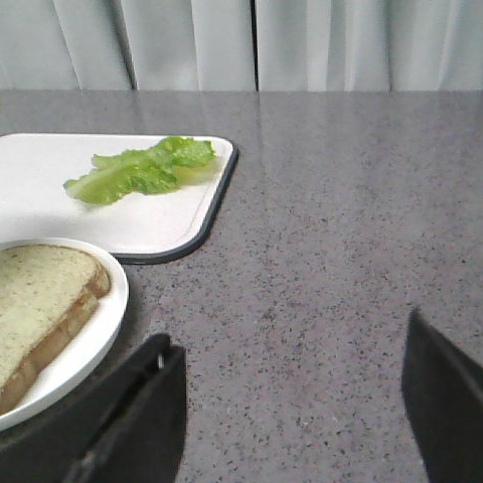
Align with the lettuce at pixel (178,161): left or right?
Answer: Left.
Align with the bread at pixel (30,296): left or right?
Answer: Left.
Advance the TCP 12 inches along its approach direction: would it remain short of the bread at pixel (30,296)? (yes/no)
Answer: No.
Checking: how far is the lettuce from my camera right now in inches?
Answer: 20.1 inches.
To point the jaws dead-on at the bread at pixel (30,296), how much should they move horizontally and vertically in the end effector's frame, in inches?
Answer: 6.8 inches left, 3.5 inches down.
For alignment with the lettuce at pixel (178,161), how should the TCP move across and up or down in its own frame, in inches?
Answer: 4.4 inches left, 1.7 inches down.
